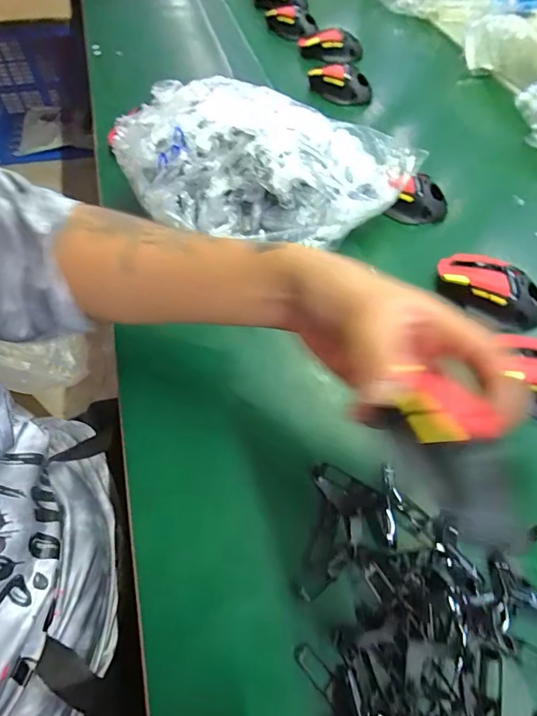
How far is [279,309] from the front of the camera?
0.30 meters

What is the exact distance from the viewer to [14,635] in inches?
10.61

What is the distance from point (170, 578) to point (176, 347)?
0.22 m

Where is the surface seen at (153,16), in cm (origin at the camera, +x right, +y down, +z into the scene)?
(-28.0, -82.8, 101.4)

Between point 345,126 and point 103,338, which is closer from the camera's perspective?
point 345,126

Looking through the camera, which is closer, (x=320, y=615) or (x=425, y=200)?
(x=320, y=615)

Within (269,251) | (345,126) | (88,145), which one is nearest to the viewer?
(269,251)

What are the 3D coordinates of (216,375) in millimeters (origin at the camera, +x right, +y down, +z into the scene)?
(-53, 18, 427)

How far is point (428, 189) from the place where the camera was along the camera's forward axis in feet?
1.71

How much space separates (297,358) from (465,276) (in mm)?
201

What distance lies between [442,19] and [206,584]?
1093 mm

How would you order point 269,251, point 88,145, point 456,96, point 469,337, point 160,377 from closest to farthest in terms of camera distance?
point 469,337, point 269,251, point 160,377, point 456,96, point 88,145

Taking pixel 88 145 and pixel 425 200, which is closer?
pixel 425 200

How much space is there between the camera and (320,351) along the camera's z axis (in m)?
0.29

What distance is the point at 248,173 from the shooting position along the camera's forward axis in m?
0.47

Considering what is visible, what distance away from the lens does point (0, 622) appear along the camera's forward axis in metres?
0.27

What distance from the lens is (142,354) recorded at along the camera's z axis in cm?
43.3

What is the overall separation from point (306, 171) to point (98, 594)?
463mm

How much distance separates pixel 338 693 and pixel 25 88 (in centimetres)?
220.7

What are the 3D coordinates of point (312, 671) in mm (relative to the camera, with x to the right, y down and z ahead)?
(30, 217, 289)

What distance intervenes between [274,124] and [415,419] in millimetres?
404

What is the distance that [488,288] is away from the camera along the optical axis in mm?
440

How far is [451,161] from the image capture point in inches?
29.19
